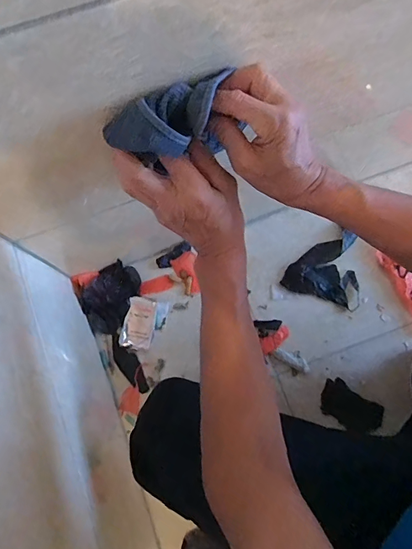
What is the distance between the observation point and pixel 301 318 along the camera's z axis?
0.78 metres

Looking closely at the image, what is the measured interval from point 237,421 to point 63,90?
0.970 feet

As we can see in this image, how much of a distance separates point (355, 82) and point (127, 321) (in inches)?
21.30

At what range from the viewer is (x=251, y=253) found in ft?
2.62

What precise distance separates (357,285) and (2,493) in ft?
2.17

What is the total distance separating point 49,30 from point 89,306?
56.1 centimetres

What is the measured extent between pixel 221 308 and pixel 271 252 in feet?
1.43

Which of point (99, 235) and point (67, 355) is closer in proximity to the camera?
point (67, 355)

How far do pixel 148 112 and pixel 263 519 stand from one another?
31.7 cm

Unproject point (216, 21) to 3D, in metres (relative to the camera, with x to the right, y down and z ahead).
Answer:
(0.008, -0.189, 0.305)

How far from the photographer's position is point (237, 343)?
1.212 feet

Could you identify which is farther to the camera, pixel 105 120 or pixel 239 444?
pixel 105 120

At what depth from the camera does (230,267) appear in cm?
39.3

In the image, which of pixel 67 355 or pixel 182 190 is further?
pixel 67 355

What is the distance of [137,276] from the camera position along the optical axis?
0.79 meters

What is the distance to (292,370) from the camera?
748mm

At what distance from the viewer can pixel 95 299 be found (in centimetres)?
76.4

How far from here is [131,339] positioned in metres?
0.77

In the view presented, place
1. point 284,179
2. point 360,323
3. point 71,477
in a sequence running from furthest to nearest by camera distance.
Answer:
point 360,323 > point 71,477 > point 284,179

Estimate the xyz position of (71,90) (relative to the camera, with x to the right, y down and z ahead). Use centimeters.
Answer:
(-10.5, -14.4, 31.9)

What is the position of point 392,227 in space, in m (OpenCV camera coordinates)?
(0.167, -0.042, 0.366)

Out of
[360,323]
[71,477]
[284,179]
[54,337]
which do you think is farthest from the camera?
[360,323]

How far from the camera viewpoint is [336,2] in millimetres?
320
